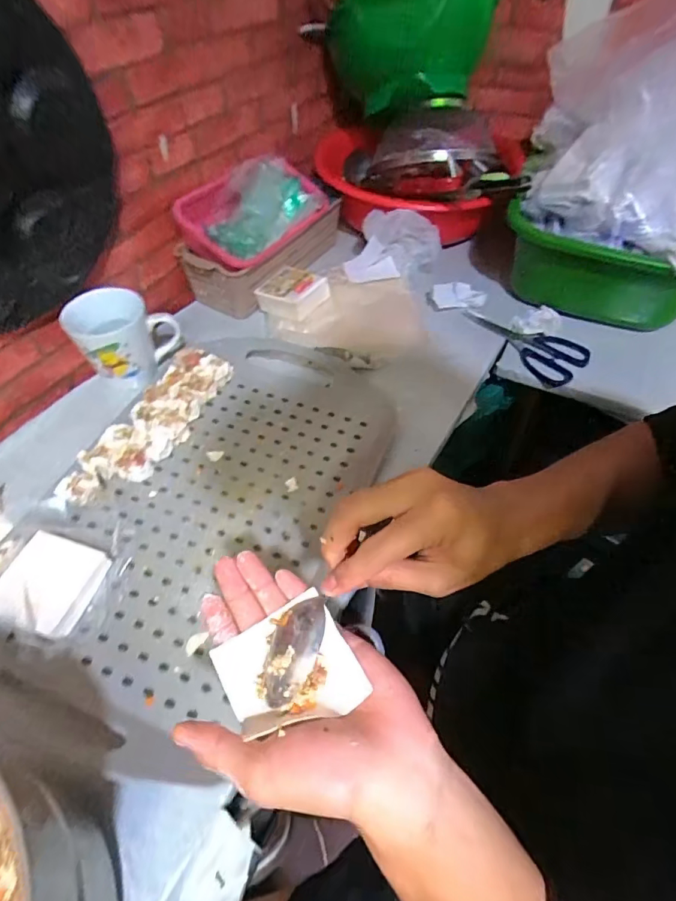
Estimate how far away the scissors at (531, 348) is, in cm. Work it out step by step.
Edge pixels: (465, 316), (590, 353)
Physical span parallel to the image plane: about 18.0 cm
Span in pixels = sqrt((590 - 465)^2 + (353 - 316)^2) = 130 px
Focal length: about 450 px
Distance from the camera = focal length * physical span / span in pixels = 450 * 18.0 / 130 = 62.3 cm
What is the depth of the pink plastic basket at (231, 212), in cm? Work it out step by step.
Edge pixels: (191, 252), (313, 182)
Physical span parallel to the image plane: about 19.5 cm
Span in pixels = sqrt((313 - 191)^2 + (252 - 182)^2) = 141 px
Distance from the camera = focal length * physical span / span in pixels = 450 * 19.5 / 141 = 62.2 cm
